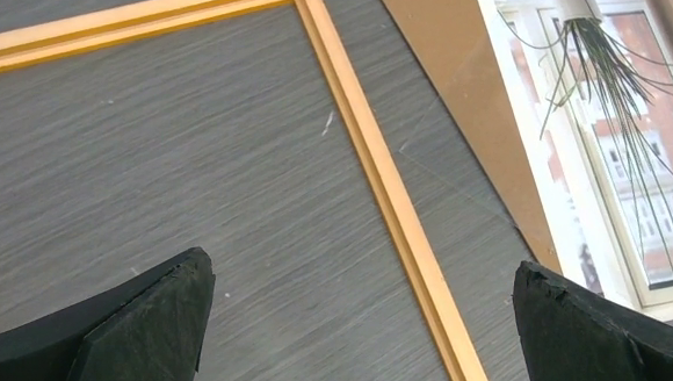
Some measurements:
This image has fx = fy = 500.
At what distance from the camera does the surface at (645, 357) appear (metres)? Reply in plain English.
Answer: Around 0.075 m.
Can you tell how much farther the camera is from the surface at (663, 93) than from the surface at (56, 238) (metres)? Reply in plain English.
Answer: Roughly 0.067 m.
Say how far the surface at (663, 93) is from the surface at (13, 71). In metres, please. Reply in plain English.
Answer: Estimated: 0.562 m.
